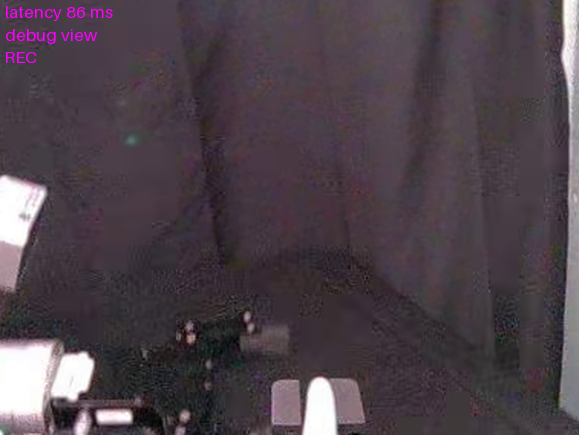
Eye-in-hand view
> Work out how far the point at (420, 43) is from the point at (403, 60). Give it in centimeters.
3.1 centimetres
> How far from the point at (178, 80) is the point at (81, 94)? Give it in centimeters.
It's about 12.3 centimetres.
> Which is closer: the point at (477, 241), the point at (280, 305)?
the point at (280, 305)
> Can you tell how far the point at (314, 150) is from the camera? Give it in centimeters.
Maybe 85.8 centimetres.
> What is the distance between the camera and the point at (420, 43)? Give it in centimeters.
Close to 80.7 centimetres.
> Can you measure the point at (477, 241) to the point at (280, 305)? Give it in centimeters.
Around 33.0 centimetres.
